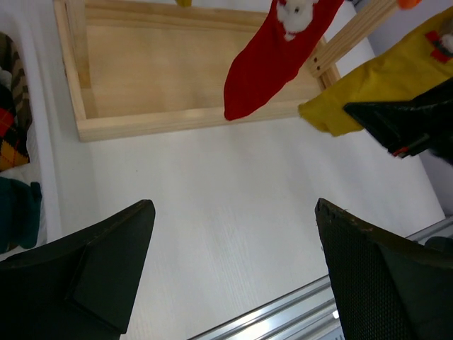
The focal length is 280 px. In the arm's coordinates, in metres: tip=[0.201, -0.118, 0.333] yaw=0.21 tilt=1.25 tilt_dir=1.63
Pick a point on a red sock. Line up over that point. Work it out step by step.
Red sock: pixel (270, 61)
Where the gripper would land: (152, 248)
Gap right in the image: about 0.069 m
Gap up in the image: about 0.172 m
Image right, in the arm's axes = (cos(yaw), sin(yaw)) = (cos(0.21), sin(0.21)) = (0.978, 0.208)
Image up, in the arm's axes = (-sin(yaw), cos(yaw)) = (-0.208, 0.978)
Move = gap right * image right + gap up * image up = 0.069 * (0.978, 0.208) + 0.172 * (-0.208, 0.978) = (0.032, 0.183) m
Goal = tip + move = (0.201, -0.118) + (0.032, 0.183) = (0.233, 0.065) m
Distance to move = sqrt(0.032^2 + 0.183^2) = 0.186 m
Lined up before moving (within 0.02 m)? 0.186 >= 0.02, so no
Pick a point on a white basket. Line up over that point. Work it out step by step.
White basket: pixel (39, 170)
Where the gripper would land: (152, 248)
Gap right in the image: about -0.148 m
Gap up in the image: about 0.076 m
Image right, in the arm's axes = (cos(yaw), sin(yaw)) = (cos(0.21), sin(0.21)) = (0.978, 0.208)
Image up, in the arm's axes = (-sin(yaw), cos(yaw)) = (-0.208, 0.978)
Move = gap right * image right + gap up * image up = -0.148 * (0.978, 0.208) + 0.076 * (-0.208, 0.978) = (-0.161, 0.044) m
Goal = tip + move = (0.201, -0.118) + (-0.161, 0.044) = (0.040, -0.074) m
Distance to move = sqrt((-0.161)^2 + 0.044^2) = 0.167 m
Lined up before moving (within 0.02 m)? 0.167 >= 0.02, so no
